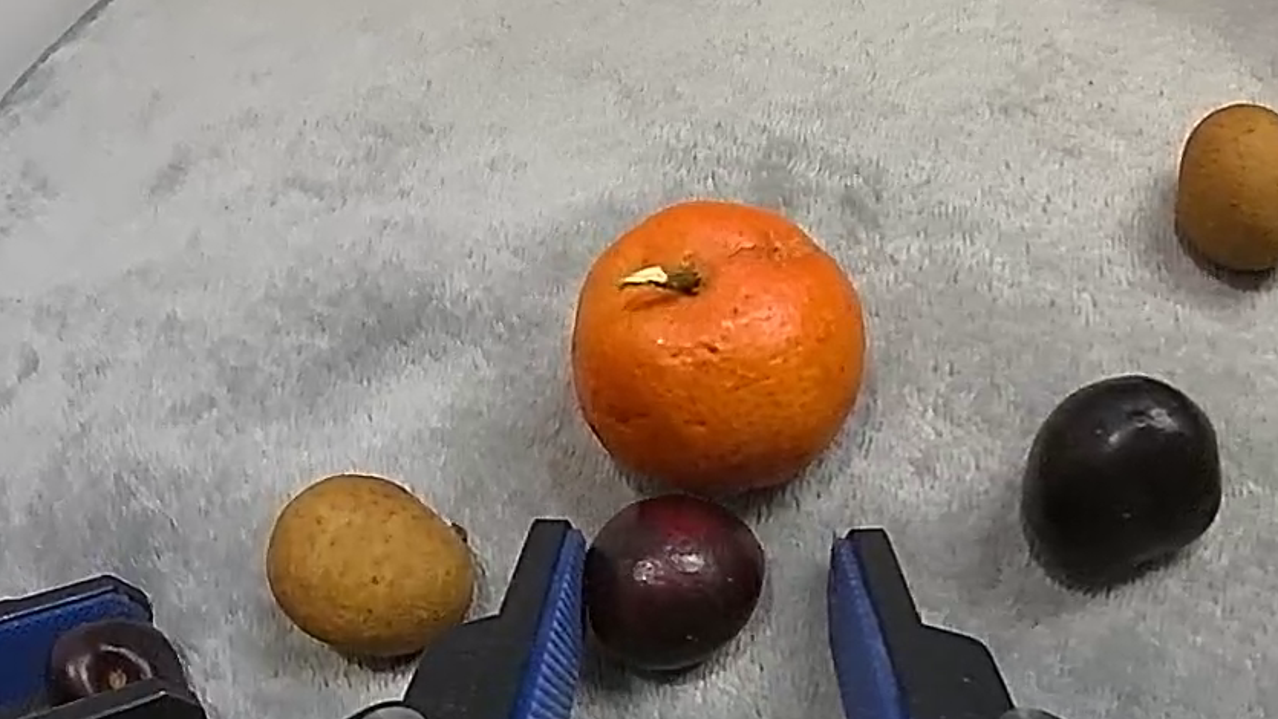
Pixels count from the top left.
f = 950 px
If the loose mandarin at <720, 344> slid steadily leftward across the picture while the small tan fruit at <369, 569> stayed put, would their side-to-side gap shrink at first?
a) no
b) yes
b)
For a vector drawn from the small tan fruit at <369, 569> to the loose mandarin at <720, 344> in image coordinates, does its horizontal component point right or left?
a) left
b) right
b)
Pushing a blind up over this picture from the bottom, which disappears first: the small tan fruit at <369, 569> or the loose mandarin at <720, 344>?
a) the small tan fruit
b) the loose mandarin
a)
